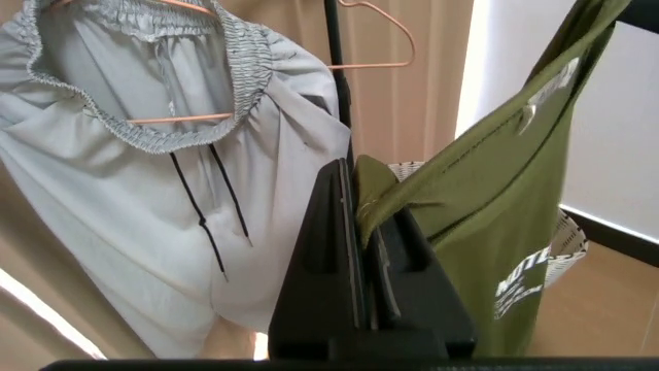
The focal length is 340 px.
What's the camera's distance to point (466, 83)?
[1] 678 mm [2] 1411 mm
2
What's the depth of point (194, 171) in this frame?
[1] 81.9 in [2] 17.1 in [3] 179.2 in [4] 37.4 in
2
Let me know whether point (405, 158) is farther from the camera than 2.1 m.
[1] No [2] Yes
1
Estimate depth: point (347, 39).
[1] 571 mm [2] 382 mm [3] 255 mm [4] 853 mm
4
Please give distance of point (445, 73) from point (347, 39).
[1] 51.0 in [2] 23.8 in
2
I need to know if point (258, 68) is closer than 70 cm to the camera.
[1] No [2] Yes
2
